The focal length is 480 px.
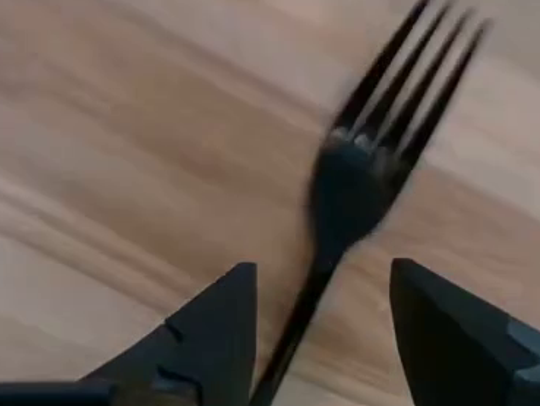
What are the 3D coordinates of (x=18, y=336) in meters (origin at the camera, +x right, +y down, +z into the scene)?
(-0.059, 0.031, 0.111)

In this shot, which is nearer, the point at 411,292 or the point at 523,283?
the point at 411,292

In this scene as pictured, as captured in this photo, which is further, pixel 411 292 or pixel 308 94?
pixel 308 94

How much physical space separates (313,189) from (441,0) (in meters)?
0.059

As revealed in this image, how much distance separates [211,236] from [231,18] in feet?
0.175

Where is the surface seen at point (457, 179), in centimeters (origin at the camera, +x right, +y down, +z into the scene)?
(4.9, -0.6, 12.2)

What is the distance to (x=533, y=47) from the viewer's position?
0.123 m

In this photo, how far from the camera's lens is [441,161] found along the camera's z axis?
0.121 m

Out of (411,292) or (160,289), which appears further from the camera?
(160,289)

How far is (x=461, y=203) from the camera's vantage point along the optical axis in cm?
12.2

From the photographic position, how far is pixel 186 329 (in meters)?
0.071

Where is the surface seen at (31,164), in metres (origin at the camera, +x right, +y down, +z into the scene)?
(-0.055, -0.009, 0.111)

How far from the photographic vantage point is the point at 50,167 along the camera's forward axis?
111mm

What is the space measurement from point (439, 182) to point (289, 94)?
0.045m

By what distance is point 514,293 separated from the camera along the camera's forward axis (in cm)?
12.5

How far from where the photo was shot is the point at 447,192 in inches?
4.79

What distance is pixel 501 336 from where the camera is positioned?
0.221ft

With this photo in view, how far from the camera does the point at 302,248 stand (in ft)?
0.388

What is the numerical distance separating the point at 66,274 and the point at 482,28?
12.1 cm

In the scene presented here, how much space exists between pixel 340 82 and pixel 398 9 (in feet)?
0.080

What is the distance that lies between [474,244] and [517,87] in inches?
1.70
